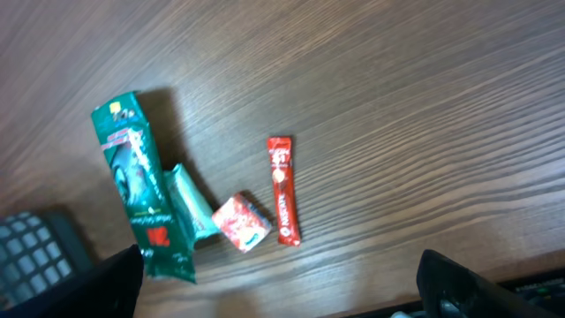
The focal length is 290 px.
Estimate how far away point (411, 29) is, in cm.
31.2
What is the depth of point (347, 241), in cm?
38.9
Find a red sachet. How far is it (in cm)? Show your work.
Position in the image: (279, 144)
Edges: (278, 137), (289, 244)
Apparent span = √((289 − 278)² + (244 − 137)²) = 108 px
Physical span ≈ 15.2 cm
Distance = focal length × physical span ÷ apparent span = 290 × 15.2 ÷ 108 = 40.8 cm
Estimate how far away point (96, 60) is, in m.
0.442
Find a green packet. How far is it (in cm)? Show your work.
Position in the image: (163, 229)
Edges: (114, 97), (180, 277)
Apparent span = √((180 − 114)² + (277 − 97)²) = 192 px
Physical span ≈ 28.4 cm
Distance = focal length × physical span ÷ apparent span = 290 × 28.4 ÷ 192 = 42.9 cm
